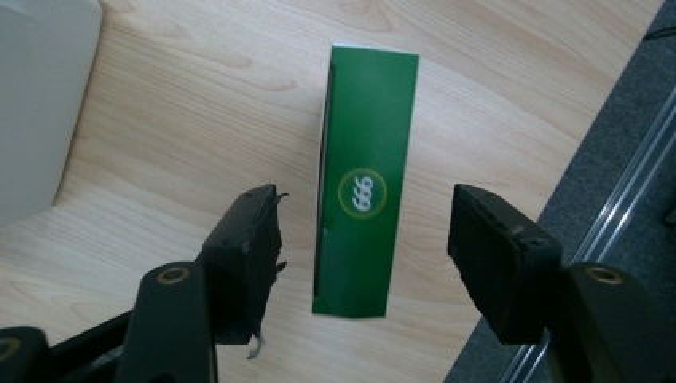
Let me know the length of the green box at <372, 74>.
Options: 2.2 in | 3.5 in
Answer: 3.5 in
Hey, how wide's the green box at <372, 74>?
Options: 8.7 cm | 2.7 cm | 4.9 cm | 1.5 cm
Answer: 2.7 cm
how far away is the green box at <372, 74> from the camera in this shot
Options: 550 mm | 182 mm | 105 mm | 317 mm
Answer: 105 mm
